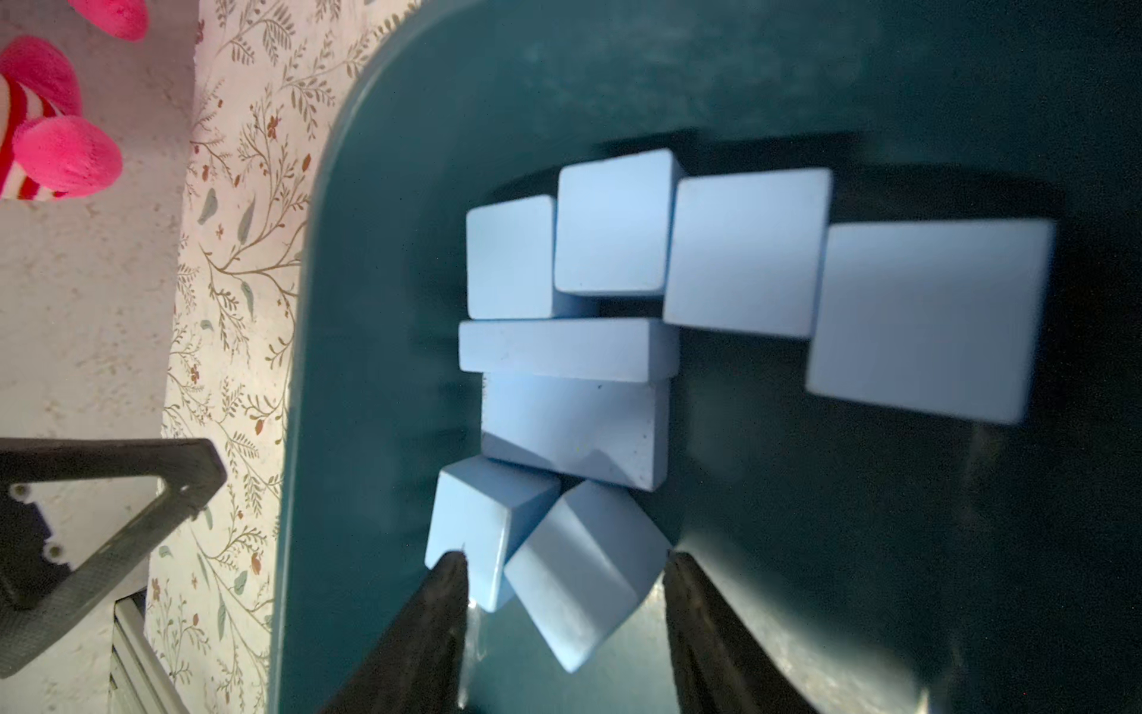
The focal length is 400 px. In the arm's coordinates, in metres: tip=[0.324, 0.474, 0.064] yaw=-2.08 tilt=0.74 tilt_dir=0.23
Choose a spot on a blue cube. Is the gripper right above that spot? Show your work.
Blue cube: pixel (584, 569)
Where the gripper would land: (577, 570)
Error right in the picture ≈ 0.001 m
Error up in the picture ≈ 0.000 m
Picture right, in the arm's axes = (cos(yaw), sin(yaw)) = (cos(-2.08), sin(-2.08)) = (-0.487, -0.873)
Picture up, in the arm's axes = (-sin(yaw), cos(yaw)) = (0.873, -0.487)
Move = error right × picture right + error up × picture up = 0.001 × (-0.487, -0.873) + 0.000 × (0.873, -0.487) = (0.000, -0.001) m
New position = tip + move = (0.324, 0.474) + (0.000, -0.001) = (0.324, 0.473) m
Length of the move = √(0.000² + (-0.001)²) = 0.001 m
Lined up (within 0.02 m)? 0.001 < 0.02, so yes
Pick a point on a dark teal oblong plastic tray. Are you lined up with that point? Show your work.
Dark teal oblong plastic tray: pixel (918, 551)
Where the gripper would land: (577, 570)
Error right in the picture ≈ 0.069 m
Error up in the picture ≈ 0.009 m
Picture right, in the arm's axes = (cos(yaw), sin(yaw)) = (cos(-2.08), sin(-2.08)) = (-0.487, -0.873)
Picture up, in the arm's axes = (-sin(yaw), cos(yaw)) = (0.873, -0.487)
Move = error right × picture right + error up × picture up = 0.069 × (-0.487, -0.873) + 0.009 × (0.873, -0.487) = (-0.026, -0.065) m
New position = tip + move = (0.324, 0.474) + (-0.026, -0.065) = (0.298, 0.409) m
Length of the move = √((-0.026)² + (-0.065)²) = 0.070 m
Lined up (within 0.02 m)? 0.070 ≥ 0.02, so no
